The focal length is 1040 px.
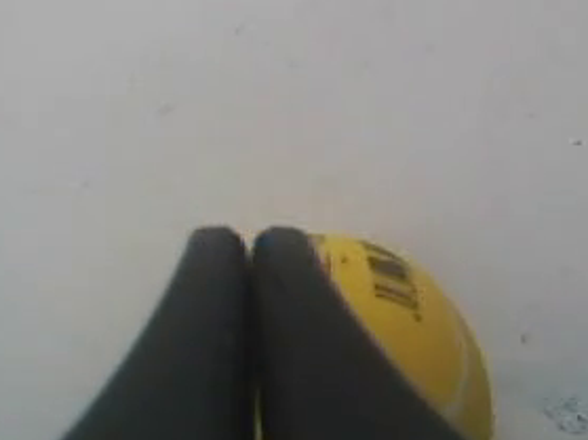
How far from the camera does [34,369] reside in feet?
0.69

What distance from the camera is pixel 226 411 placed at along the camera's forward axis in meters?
0.10

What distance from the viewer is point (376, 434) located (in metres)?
0.09

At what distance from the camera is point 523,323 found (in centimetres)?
22.3

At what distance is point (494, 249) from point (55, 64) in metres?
0.10

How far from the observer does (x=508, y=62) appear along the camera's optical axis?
22.3 centimetres

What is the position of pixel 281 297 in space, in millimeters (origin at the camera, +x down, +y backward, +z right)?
(8, -114, -1)

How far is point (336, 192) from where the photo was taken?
218 millimetres

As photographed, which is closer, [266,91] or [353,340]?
[353,340]

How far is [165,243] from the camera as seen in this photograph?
8.44 inches

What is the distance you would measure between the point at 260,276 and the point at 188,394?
0.03 m

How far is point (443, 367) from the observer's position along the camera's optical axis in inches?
6.62

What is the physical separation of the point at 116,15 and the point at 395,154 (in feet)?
0.21

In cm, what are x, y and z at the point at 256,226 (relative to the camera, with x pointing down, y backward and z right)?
(0.1, -21.7, -0.8)

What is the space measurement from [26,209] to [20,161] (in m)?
0.01

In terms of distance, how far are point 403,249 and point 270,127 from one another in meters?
0.04

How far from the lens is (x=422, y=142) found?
0.22 meters

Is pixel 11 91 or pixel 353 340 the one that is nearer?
pixel 353 340

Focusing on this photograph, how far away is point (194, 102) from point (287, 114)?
0.064 ft

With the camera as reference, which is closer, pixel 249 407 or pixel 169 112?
pixel 249 407

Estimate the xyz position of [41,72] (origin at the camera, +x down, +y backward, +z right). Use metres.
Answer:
(-0.030, -0.211, -0.052)
